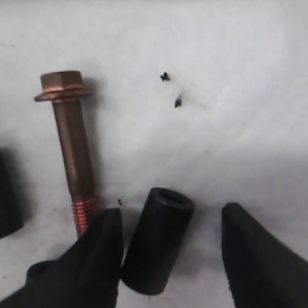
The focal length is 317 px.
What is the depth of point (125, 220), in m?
0.128
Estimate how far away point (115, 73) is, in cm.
12.6
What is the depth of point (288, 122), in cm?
12.0
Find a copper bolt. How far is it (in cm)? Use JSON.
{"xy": [72, 153], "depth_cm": 11.9}
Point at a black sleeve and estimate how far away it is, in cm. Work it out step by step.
Pixel: (156, 247)
Edges: (137, 291), (175, 191)
Span in pixels = √((175 − 137)² + (291 − 191)²) = 107 px
True span ≈ 3.8 cm
Distance = focal length × true span / span in pixels = 317 × 3.8 / 107 = 11.3 cm
